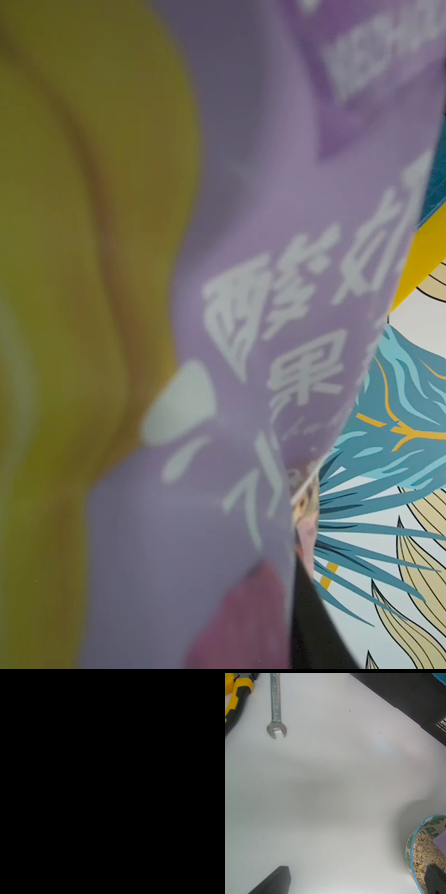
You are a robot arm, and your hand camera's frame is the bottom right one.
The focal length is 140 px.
The oats at (426, 857), relative to the gripper: left side or right side?
A: right
B: left
=> A
how far do I still have to push forward to be even with the oats at (426, 857)
A: 17.8 cm
B: 9.8 cm
C: 32.5 cm
D: 5.4 cm
=> B
